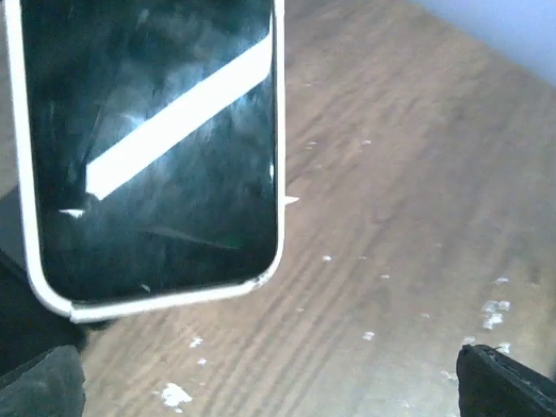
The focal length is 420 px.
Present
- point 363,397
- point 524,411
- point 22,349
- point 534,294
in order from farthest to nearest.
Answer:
point 534,294
point 363,397
point 22,349
point 524,411

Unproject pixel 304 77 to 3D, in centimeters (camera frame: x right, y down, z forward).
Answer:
(3.1, -15.8, 50.7)

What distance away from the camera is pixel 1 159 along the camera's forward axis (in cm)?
38.0

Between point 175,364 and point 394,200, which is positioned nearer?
point 175,364

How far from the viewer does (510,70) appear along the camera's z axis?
0.590 meters

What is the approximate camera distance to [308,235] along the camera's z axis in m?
0.401

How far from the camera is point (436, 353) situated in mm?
366

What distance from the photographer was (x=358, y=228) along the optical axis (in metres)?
0.415

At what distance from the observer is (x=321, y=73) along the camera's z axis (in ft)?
1.692

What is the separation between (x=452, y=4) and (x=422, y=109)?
0.251 m

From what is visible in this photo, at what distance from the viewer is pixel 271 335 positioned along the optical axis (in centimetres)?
34.6

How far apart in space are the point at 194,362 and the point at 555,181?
45.7 cm

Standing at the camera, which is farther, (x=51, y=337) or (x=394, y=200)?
(x=394, y=200)

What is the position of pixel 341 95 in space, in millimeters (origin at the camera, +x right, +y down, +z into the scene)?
(75, -135, 503)

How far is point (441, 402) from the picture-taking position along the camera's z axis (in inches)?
13.61

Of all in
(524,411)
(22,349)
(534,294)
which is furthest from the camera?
(534,294)

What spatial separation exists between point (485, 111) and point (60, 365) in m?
0.571

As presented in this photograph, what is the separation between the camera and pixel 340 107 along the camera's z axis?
493 mm

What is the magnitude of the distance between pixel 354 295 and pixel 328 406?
0.099m

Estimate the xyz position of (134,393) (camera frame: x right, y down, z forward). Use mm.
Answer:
(-108, 139, 305)

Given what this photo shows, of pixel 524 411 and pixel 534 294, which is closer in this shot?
pixel 524 411

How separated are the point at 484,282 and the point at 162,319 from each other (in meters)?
0.307

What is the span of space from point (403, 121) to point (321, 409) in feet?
1.096
